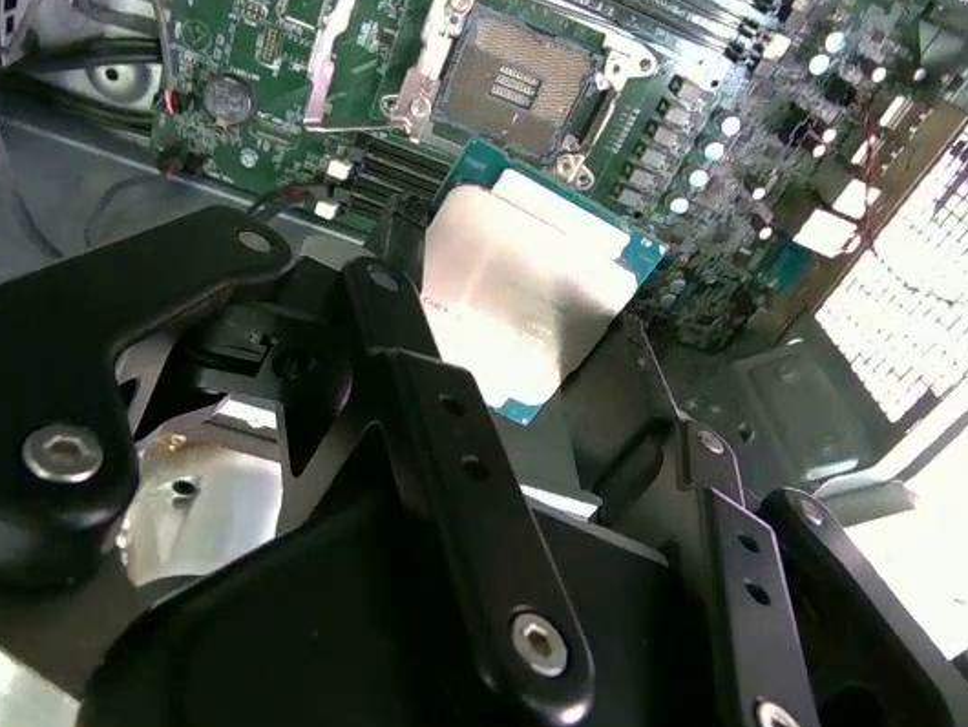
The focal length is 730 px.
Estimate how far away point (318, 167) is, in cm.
33.1
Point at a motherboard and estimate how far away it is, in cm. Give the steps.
Pixel: (687, 61)
Opposite edges: (154, 127), (875, 127)
Span in the image = 875 - 154 = 721 px
True span ≈ 31.2 cm
Depth = focal length × true span / span in the image = 730 × 31.2 / 721 = 31.6 cm
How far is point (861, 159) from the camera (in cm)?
31.1
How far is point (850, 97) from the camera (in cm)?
29.9
